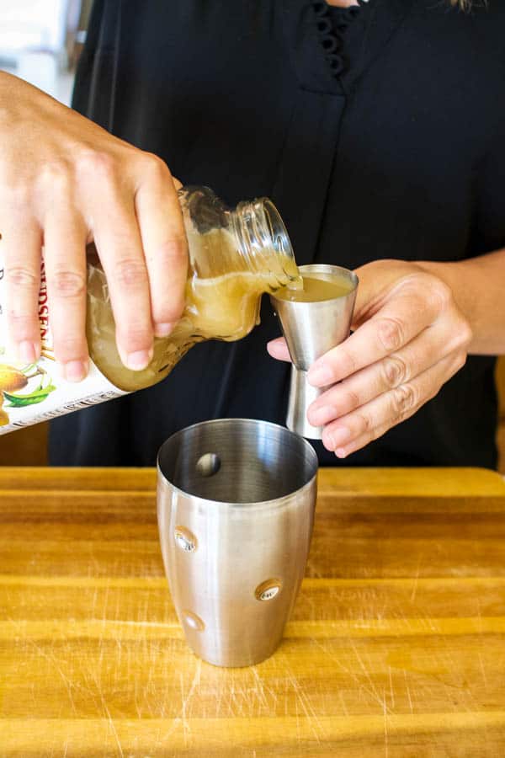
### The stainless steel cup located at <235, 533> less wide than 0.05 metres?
No

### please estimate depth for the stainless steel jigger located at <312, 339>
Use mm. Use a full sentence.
From the viewpoint of this photo, the stainless steel jigger located at <312, 339> is 616 millimetres away.

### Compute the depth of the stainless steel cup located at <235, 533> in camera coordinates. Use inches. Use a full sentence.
From where the picture was taken, the stainless steel cup located at <235, 533> is about 23.9 inches away.

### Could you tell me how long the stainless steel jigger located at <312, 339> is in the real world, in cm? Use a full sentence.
The object referred to as the stainless steel jigger located at <312, 339> is roughly 9.0 centimetres long.

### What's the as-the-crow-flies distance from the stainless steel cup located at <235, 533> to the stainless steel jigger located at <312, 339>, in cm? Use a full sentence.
distance from the stainless steel cup located at <235, 533> to the stainless steel jigger located at <312, 339> is roughly 11.0 centimetres

